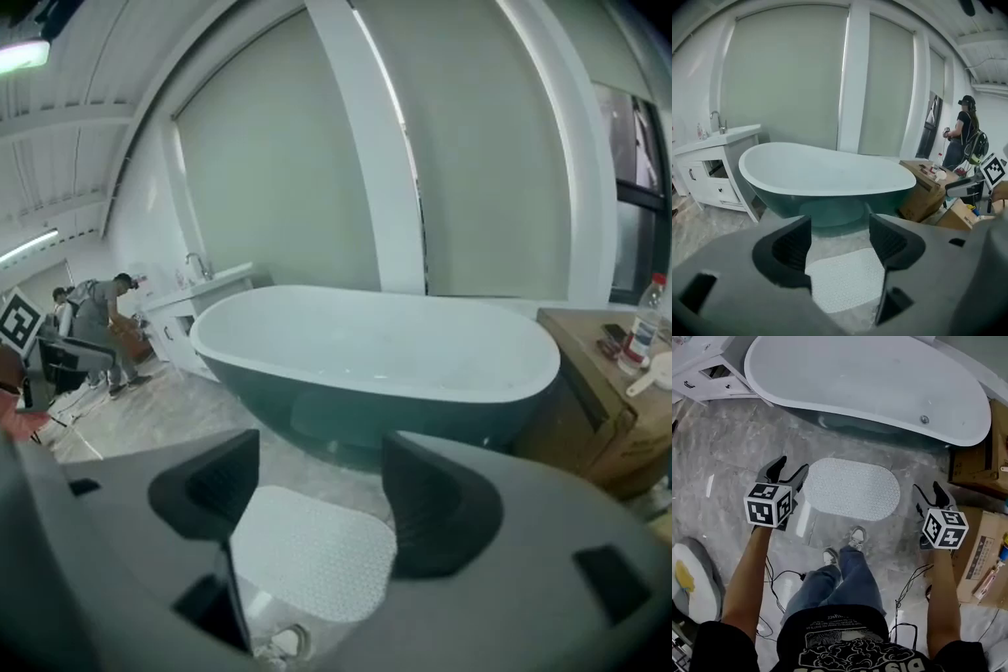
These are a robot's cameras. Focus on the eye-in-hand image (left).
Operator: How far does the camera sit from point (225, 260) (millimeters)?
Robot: approx. 1483 millimeters
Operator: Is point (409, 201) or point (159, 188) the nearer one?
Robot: point (409, 201)
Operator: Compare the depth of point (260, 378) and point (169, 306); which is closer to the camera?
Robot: point (260, 378)
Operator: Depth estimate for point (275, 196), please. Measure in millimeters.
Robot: approx. 1063 millimeters
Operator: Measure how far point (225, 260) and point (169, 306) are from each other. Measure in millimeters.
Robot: approx. 676 millimeters
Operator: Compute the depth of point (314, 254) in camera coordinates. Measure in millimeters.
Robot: approx. 1160 millimeters
